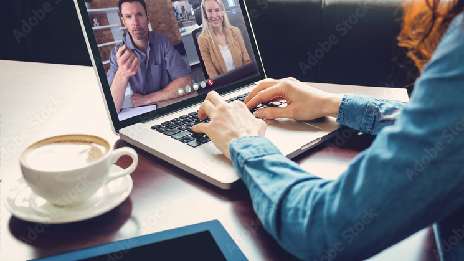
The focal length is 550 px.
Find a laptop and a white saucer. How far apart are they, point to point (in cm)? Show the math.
Laptop: at (180, 59), depth ≈ 93.9 cm
White saucer: at (66, 214), depth ≈ 64.5 cm
Difference in the image plane ≈ 21.3 cm
Depth difference = 93.9 − 64.5 = 29.4 cm
Distance = √(difference in the image plane² + depth difference²) = √(21.3² + 29.4²) = 36.3 cm
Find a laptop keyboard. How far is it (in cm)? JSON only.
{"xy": [192, 120], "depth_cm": 88.6}
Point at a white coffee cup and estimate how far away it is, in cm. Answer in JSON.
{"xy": [71, 167], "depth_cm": 64.2}
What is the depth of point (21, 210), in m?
0.65
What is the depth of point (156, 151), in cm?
78.7
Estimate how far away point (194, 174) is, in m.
0.75
